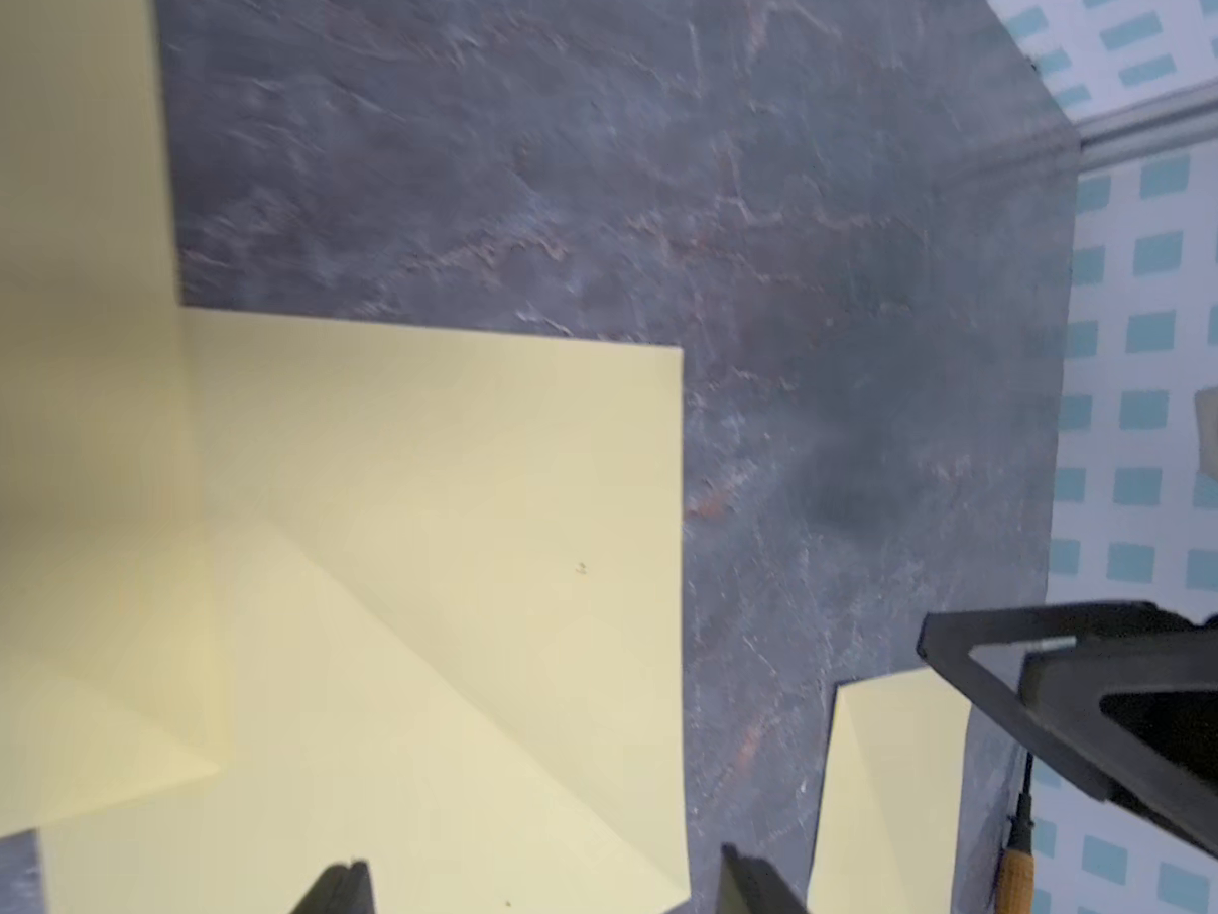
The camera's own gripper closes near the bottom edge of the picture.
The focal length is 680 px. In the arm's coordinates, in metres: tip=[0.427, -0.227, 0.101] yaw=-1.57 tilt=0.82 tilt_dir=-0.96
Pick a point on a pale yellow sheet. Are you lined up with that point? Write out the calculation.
Pale yellow sheet: at (892, 772)
Spot straight below the gripper: (304, 748)
Error right in the picture ≈ 0.331 m
Error up in the picture ≈ -0.089 m
Picture right, in the arm's axes = (cos(yaw), sin(yaw)) = (cos(-1.57), sin(-1.57)) = (0.001, -1.000)
Picture up, in the arm's axes = (-sin(yaw), cos(yaw)) = (1.000, 0.001)
Move = error right × picture right + error up × picture up = 0.331 × (0.001, -1.000) + (-0.089) × (1.000, 0.001) = (-0.089, -0.331) m
Target = tip + move = (0.427, -0.227) + (-0.089, -0.331) = (0.338, -0.558) m
Length of the move = √((-0.089)² + (-0.331)²) = 0.343 m
Lined up (within 0.02 m)? 0.343 ≥ 0.02, so no
